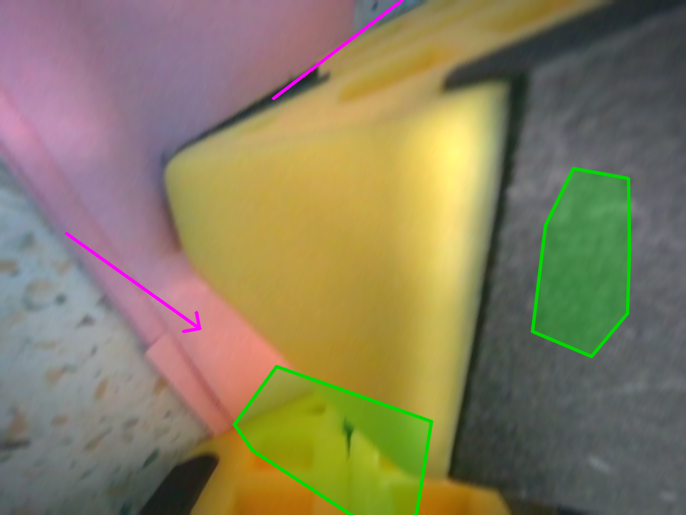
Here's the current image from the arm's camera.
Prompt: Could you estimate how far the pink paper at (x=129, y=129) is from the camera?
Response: It's about 46 mm away.

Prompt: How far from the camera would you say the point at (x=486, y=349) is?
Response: Roughly 30 mm from the viewpoint.

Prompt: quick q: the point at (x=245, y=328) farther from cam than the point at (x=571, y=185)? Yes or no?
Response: Yes.

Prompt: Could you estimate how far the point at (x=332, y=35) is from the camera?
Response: 64 mm, roughly.

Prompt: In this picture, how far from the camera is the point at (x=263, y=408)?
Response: Depth: 76 mm.

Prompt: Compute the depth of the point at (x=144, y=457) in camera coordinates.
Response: Roughly 61 mm from the viewpoint.

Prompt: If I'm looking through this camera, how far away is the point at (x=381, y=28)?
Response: Close to 62 mm.

